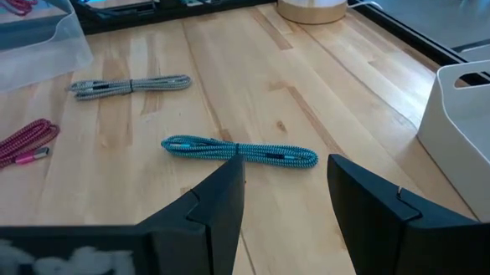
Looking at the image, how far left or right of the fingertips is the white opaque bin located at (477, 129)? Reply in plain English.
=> It's 23.8 centimetres to the right.
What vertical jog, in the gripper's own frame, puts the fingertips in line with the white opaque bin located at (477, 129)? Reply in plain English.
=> Move the gripper 6.3 centimetres down.
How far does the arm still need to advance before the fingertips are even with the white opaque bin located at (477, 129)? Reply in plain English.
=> About 19.9 centimetres along the axis.
